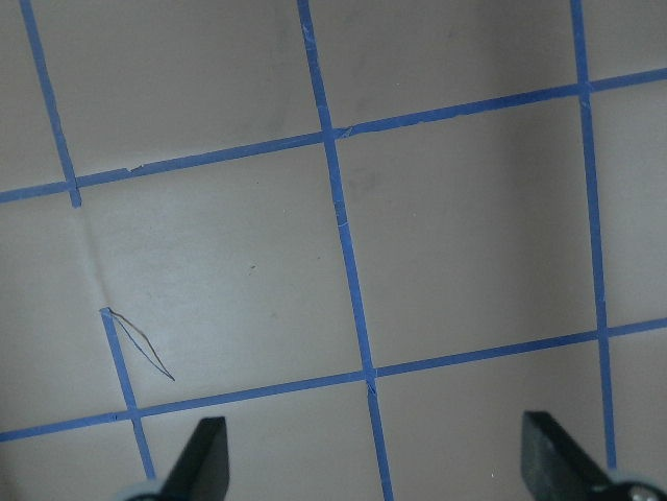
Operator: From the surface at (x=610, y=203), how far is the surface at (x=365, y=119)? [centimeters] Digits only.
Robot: 25
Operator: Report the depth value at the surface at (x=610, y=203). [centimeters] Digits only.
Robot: 46
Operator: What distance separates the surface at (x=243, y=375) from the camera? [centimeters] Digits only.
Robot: 49
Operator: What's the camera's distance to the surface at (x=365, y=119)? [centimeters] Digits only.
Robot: 45
